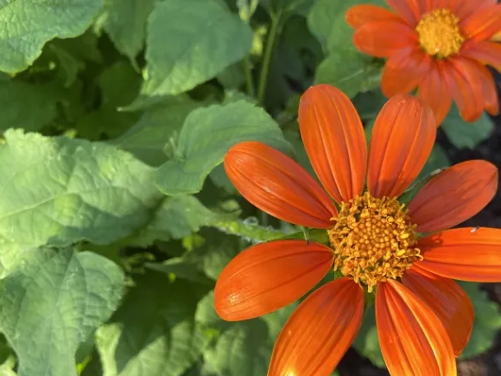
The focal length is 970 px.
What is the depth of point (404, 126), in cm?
22.6
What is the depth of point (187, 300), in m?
0.29
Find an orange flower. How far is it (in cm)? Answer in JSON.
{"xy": [367, 248], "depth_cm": 22.4}
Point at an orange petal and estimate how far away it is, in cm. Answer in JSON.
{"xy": [415, 346], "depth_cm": 21.7}
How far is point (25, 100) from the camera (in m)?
0.29
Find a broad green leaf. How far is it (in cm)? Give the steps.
Location: (215, 143)
Edges: (156, 180), (265, 112)
Size in the image = √((265 − 156)² + (180 − 112)²) = 128 px
True size ≈ 3.1 cm
Depth = focal length × true size ÷ size in the image = 970 × 3.1 ÷ 128 = 23.5 cm
